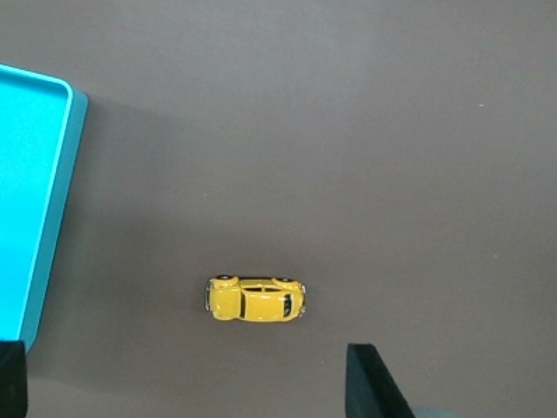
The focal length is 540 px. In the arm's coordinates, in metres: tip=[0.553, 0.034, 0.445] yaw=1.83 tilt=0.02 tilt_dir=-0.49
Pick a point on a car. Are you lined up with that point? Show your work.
Car: at (255, 298)
Going straight down, the gripper lands at: (218, 165)
Offset right in the picture ≈ 0.036 m
Offset up in the picture ≈ -0.137 m
Picture right, in the arm's axes = (cos(yaw), sin(yaw)) = (cos(1.83), sin(1.83)) = (-0.256, 0.967)
Picture up, in the arm's axes = (-sin(yaw), cos(yaw)) = (-0.967, -0.256)
Move = offset right × picture right + offset up × picture up = 0.036 × (-0.256, 0.967) + (-0.137) × (-0.967, -0.256) = (0.123, 0.070) m
Goal = tip + move = (0.553, 0.034) + (0.123, 0.070) = (0.676, 0.104) m
Length of the move = √(0.123² + 0.070²) = 0.142 m
Lined up (within 0.02 m)? 0.142 ≥ 0.02, so no
